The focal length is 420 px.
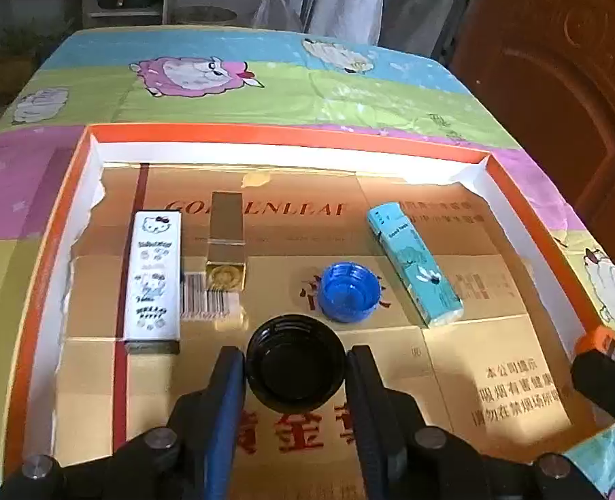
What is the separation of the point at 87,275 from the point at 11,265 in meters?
0.049

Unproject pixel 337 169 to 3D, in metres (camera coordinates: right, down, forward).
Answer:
(0.022, -0.057, 0.295)

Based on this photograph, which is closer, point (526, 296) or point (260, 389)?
point (260, 389)

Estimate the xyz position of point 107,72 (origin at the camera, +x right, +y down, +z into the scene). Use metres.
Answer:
(-0.198, -0.178, 0.356)

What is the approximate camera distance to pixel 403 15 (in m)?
1.392

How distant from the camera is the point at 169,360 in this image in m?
0.172

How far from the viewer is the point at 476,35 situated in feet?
3.010

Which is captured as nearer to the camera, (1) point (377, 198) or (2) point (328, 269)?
(2) point (328, 269)

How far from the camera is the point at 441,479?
0.067m

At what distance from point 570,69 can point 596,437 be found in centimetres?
70.4

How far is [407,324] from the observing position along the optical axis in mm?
211

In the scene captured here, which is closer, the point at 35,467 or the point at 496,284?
the point at 35,467

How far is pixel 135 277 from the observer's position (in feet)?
0.594

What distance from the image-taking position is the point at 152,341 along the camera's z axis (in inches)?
6.48

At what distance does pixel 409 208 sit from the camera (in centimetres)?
28.4

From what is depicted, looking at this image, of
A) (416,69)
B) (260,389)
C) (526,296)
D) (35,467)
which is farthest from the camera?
(416,69)

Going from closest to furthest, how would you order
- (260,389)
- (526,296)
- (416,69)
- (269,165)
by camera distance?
(260,389) < (526,296) < (269,165) < (416,69)

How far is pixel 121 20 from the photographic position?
1339 mm

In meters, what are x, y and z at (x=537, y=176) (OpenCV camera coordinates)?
(0.239, -0.076, 0.384)

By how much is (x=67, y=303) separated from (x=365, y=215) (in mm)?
183

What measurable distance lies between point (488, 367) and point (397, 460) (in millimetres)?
153

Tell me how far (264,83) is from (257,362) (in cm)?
32.6

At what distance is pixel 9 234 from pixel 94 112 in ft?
0.486
